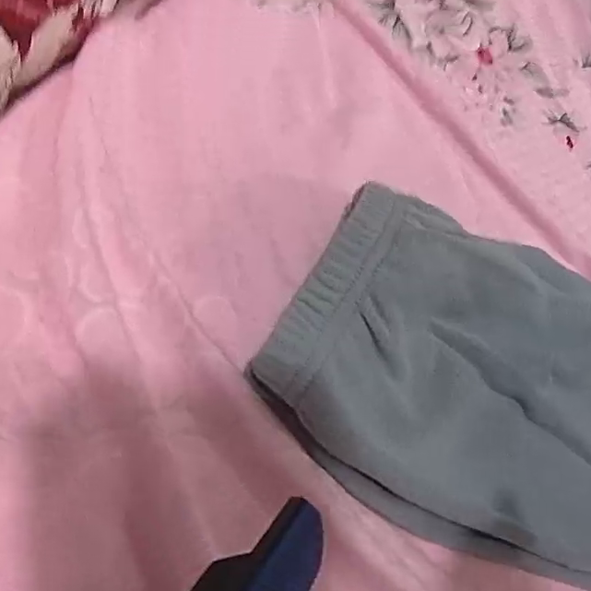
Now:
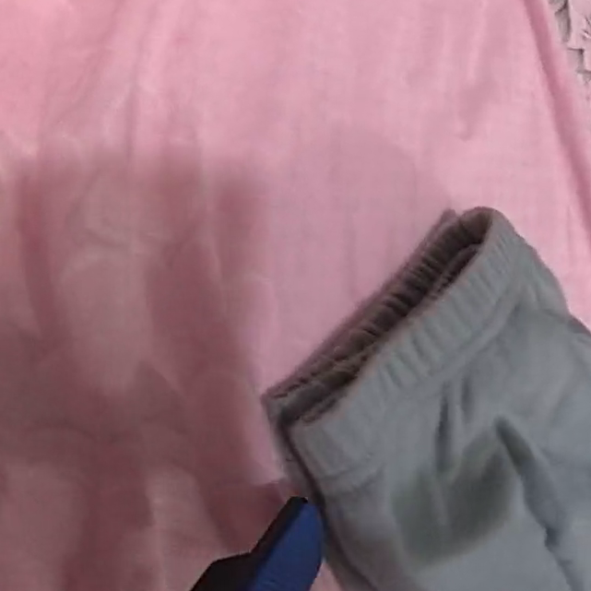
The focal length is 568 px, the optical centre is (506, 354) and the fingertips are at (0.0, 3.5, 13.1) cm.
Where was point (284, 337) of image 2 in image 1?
[246, 327]
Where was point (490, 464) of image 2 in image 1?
[438, 359]
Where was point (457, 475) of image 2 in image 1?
[411, 374]
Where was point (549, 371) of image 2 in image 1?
[442, 267]
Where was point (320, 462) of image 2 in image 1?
[274, 379]
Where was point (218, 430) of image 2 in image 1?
[213, 395]
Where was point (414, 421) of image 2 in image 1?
[346, 338]
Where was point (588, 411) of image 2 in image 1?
[518, 298]
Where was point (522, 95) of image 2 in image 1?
[383, 100]
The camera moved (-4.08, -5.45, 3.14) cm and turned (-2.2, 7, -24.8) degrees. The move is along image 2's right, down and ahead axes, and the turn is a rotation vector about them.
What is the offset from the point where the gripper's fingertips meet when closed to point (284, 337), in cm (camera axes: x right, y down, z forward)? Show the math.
In image 1: (246, 327)
Lens distortion: too large to triangulate
Depth: about 14.0 cm
Right of the camera: about -5.8 cm
Down from the camera: about -0.4 cm
From the fingertips = (right, down, depth) - fingertips = (-5.8, -0.4, 14.0) - (0.0, 3.5, 13.1) = (-5.8, -3.9, 0.9) cm
If I closed now, would that point be between the fingertips? no
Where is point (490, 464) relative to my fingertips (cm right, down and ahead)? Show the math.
In image 1: (438, 359)
Lens distortion: small
Without the rotation = (438, 359) rotated by (2.2, -7, 24.8) degrees = (377, 293)
Disparity in y = 293 - 464 = -171 px
Pixels from centre = 293 - 354 = -61 px
Depth = (focal length * move down - pixels from centre * move ahead) / disparity = (568 * (-5.45) - (-61) * 3.14) / (-171) = (-3095.6 - (-191.54)) / (-171) = -2904.06 / (-171) = 17.0 cm
Right of the camera = (x - centre x) * depth / focal length = (490 - 506) * 17.0 / 568 = -0.5 cm
Down from the camera = (y - centre y) * depth / focal length = (464 - 354) * 17.0 / 568 = 3.3 cm
From the fingertips = (right, down, depth) - fingertips = (-0.5, 3.3, 17.0) - (0.0, 3.5, 13.1) = (-0.5, -0.2, 3.9) cm
If I closed now, would that point be between the fingertips? no
